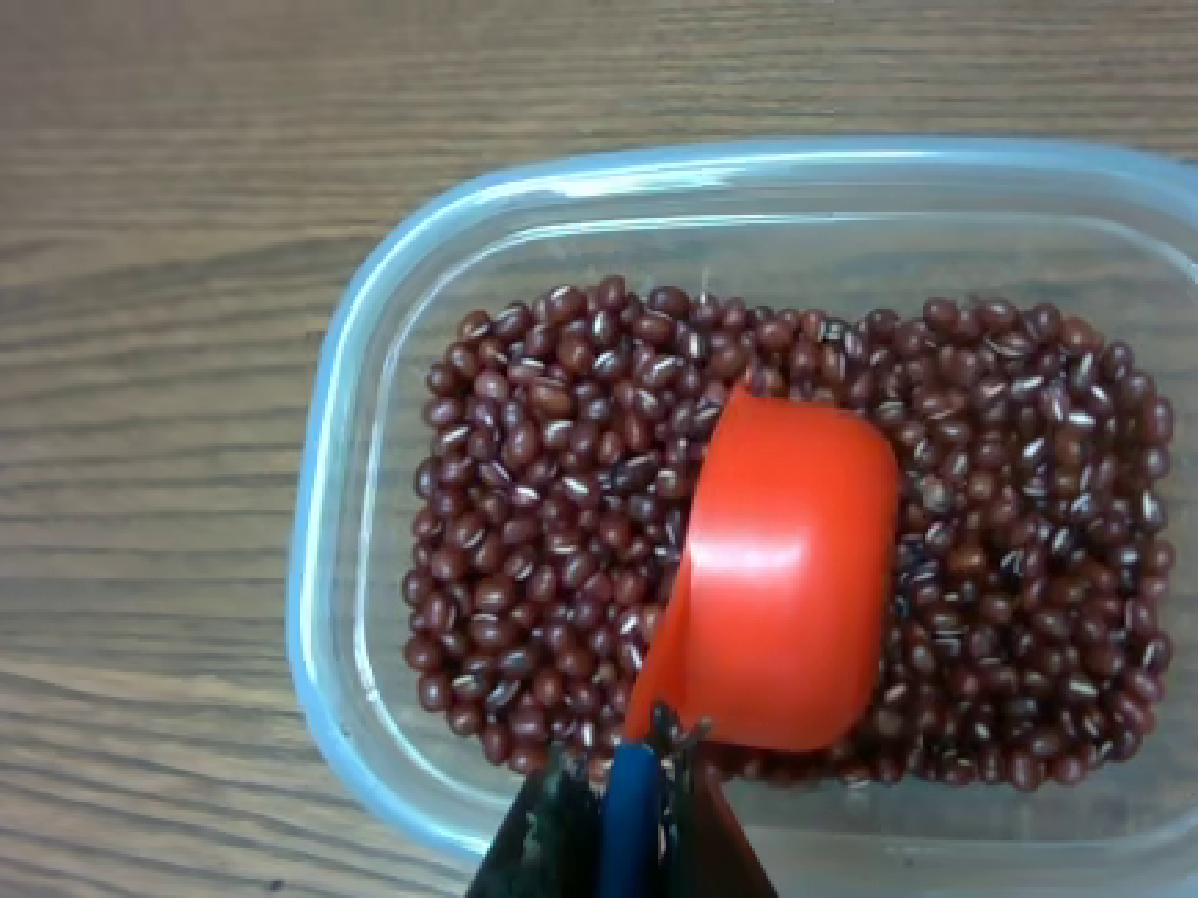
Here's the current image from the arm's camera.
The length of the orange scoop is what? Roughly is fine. Roughly 6 cm.
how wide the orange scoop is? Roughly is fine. Roughly 3 cm.
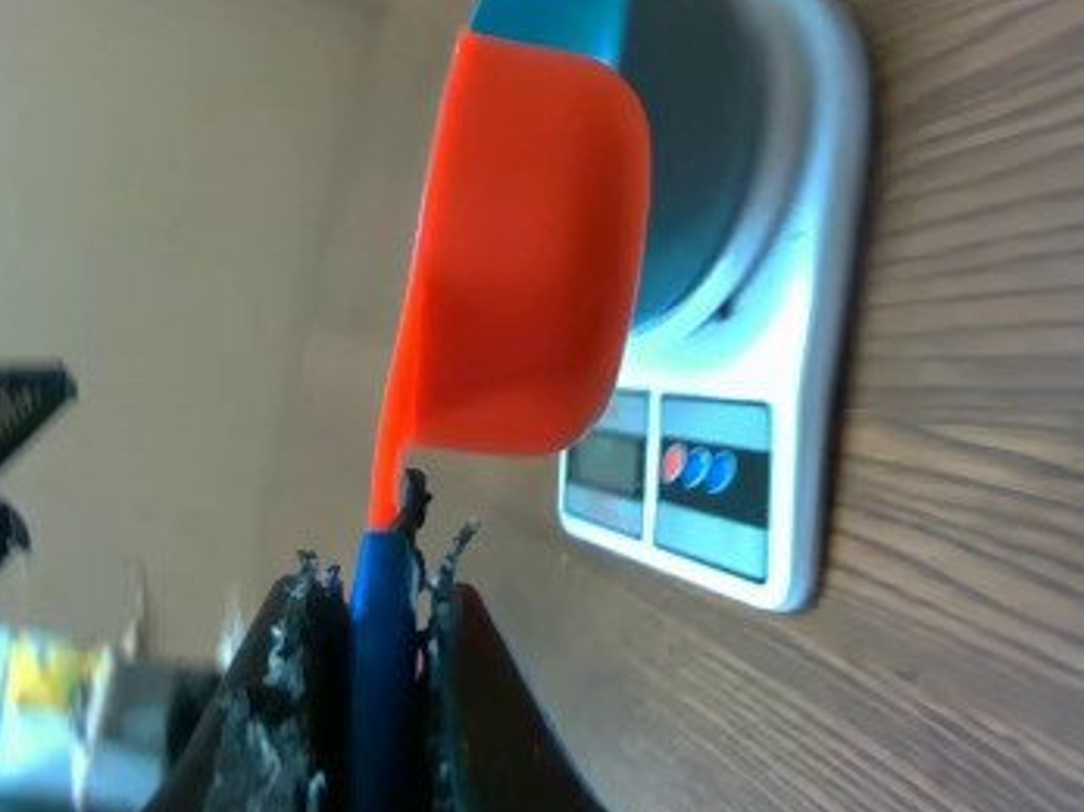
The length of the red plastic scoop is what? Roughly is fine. Roughly 5 cm.
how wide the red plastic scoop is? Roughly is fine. Roughly 3 cm.
